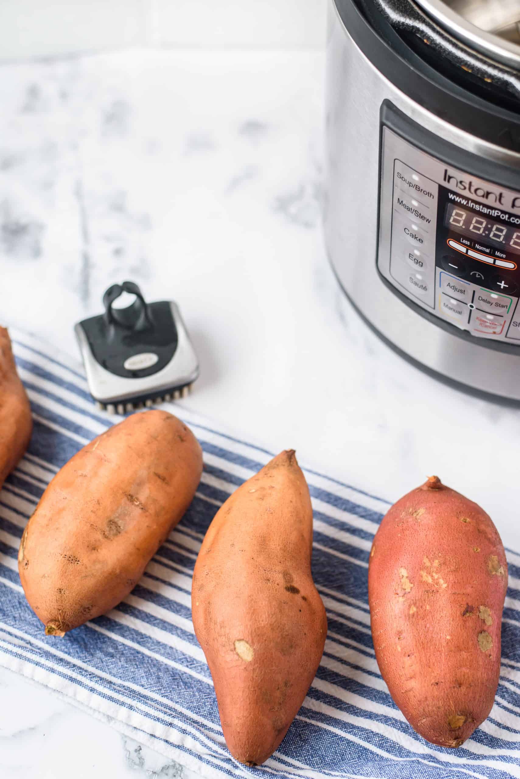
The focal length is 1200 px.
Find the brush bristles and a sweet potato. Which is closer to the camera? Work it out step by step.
Brush bristles: at (144, 403), depth ≈ 73.6 cm
Sweet potato: at (259, 607), depth ≈ 59.2 cm
Depths: 59.2 < 73.6
Closer: sweet potato
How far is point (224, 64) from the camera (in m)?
0.913
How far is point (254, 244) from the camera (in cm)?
82.1
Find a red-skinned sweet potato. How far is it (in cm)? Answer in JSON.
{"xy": [438, 609], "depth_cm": 58.8}
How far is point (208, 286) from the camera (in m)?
0.800
